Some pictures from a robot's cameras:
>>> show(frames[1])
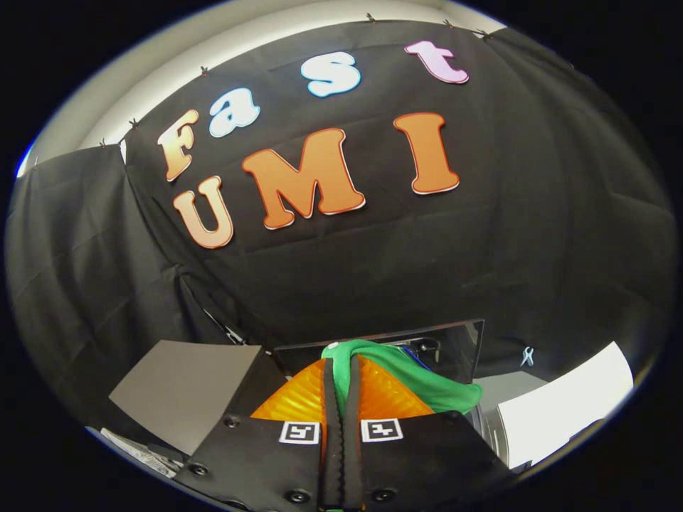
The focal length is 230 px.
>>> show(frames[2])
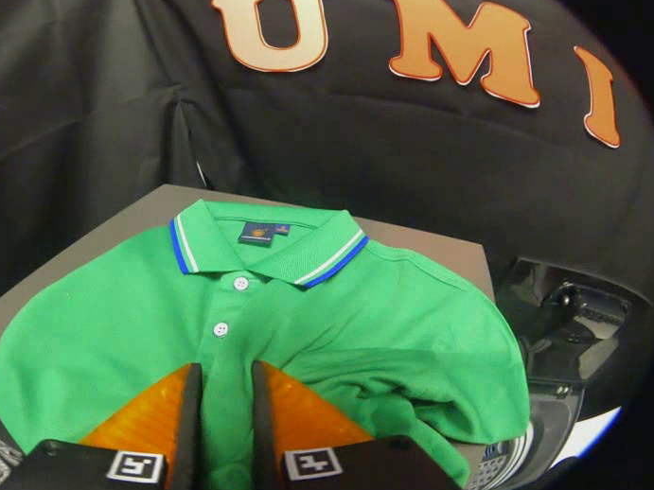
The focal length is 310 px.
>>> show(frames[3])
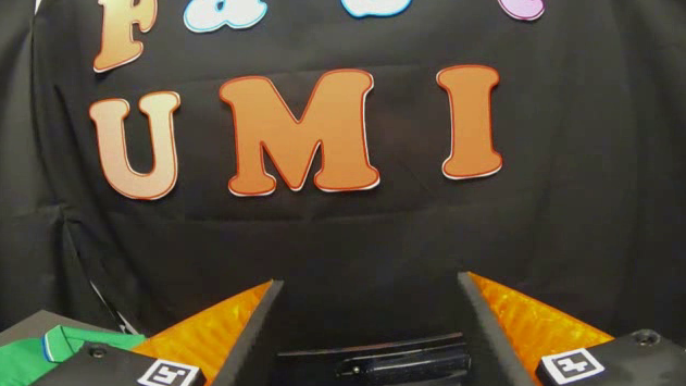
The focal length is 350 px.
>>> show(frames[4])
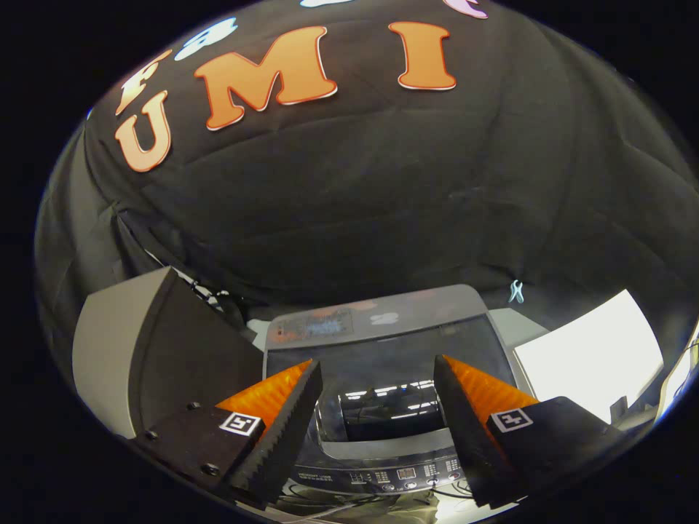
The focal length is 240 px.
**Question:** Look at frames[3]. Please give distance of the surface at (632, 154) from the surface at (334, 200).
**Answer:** About 959 mm.

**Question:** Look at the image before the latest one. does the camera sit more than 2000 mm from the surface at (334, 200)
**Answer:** No.

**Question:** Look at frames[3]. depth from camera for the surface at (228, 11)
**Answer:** Estimated at 786 mm.

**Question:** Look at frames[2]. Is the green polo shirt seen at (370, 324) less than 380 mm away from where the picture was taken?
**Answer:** Yes.

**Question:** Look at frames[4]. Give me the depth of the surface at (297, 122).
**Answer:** Estimated at 499 mm.

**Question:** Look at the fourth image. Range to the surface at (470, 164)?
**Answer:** Roughly 590 mm.

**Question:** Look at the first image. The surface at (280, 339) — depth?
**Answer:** It's 1068 mm away.

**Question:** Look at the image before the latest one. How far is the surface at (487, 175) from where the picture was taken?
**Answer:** The depth is 871 mm.

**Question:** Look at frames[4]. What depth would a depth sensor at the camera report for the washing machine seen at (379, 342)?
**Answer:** Depth: 335 mm.

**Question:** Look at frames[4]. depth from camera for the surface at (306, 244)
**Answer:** It's 798 mm away.

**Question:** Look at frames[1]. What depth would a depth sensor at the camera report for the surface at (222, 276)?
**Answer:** Roughly 945 mm from the viewpoint.

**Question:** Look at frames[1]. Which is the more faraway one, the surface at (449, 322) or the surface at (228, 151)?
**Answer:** I'd go with the surface at (449, 322).

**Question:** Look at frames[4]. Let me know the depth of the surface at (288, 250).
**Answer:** 816 mm or so.

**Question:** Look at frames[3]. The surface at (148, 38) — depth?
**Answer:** It's roughly 791 mm from the lens.

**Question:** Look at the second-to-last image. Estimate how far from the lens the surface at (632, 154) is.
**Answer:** Somewhere near 843 mm.

